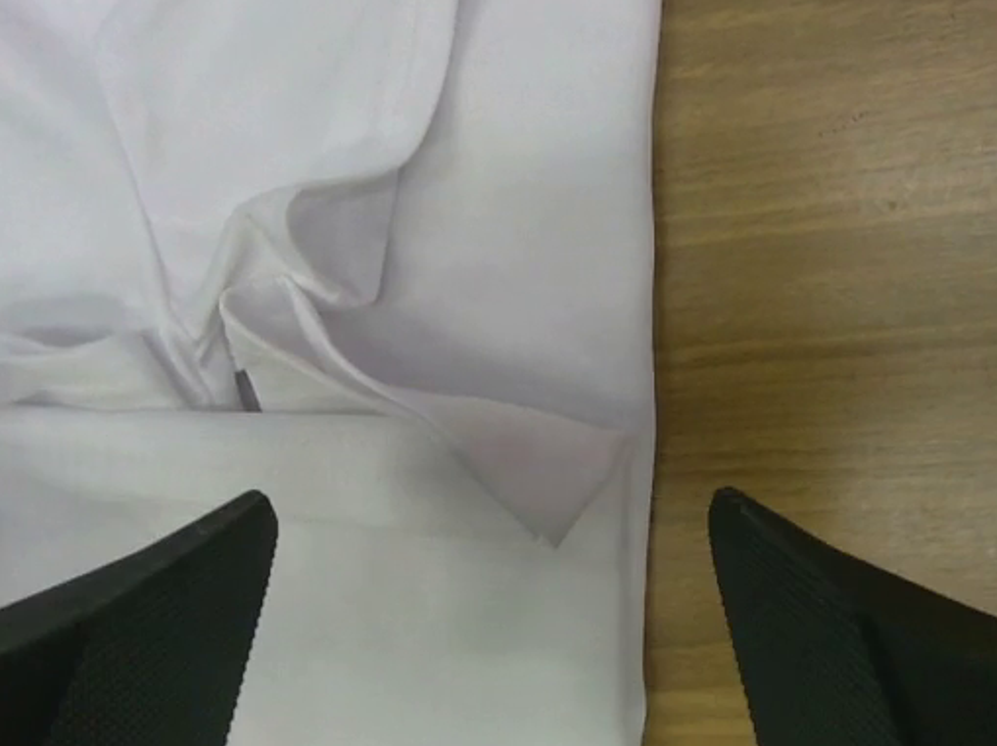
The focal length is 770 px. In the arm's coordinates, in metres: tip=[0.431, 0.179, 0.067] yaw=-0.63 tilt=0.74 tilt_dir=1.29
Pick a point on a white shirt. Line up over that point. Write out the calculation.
White shirt: at (279, 130)
Spot straight below the gripper: (541, 460)
Error right in the picture ≈ -0.071 m
Error up in the picture ≈ 0.082 m
Picture right, in the arm's axes = (cos(yaw), sin(yaw)) = (cos(-0.63), sin(-0.63)) = (0.808, -0.589)
Picture up, in the arm's axes = (-sin(yaw), cos(yaw)) = (0.589, 0.808)
Move = error right × picture right + error up × picture up = -0.071 × (0.808, -0.589) + 0.082 × (0.589, 0.808) = (-0.009, 0.108) m
Target = tip + move = (0.431, 0.179) + (-0.009, 0.108) = (0.422, 0.287) m
Distance to move = √((-0.009)² + 0.108²) = 0.108 m
Lined up to begin with (within 0.02 m)? 0.108 ≥ 0.02, so no
